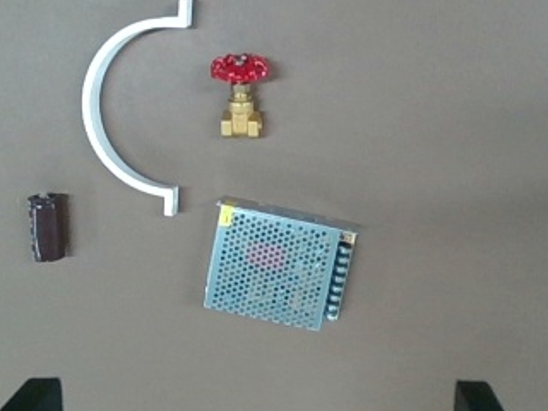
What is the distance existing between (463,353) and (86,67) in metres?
0.451

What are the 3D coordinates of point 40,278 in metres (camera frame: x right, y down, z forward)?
(-0.231, 0.071, 0.671)

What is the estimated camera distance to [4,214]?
0.661m

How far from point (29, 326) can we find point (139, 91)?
10.40 inches

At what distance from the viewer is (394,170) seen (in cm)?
61.3

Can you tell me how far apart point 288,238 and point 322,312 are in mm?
76

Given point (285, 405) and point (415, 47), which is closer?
point (415, 47)

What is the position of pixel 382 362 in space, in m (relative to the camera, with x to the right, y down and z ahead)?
(0.107, 0.152, 0.654)

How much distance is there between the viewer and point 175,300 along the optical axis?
0.662 m

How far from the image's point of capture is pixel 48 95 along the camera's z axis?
631mm

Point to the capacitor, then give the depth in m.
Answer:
[48, 226], 0.634 m

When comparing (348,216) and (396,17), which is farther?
(348,216)

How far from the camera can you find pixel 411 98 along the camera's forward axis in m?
0.598

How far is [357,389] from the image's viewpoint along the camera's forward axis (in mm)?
663

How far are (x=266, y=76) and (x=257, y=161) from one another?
0.263 ft

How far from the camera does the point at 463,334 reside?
64.0 centimetres

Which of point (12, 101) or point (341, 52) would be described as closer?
point (341, 52)

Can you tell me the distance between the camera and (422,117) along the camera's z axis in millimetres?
601
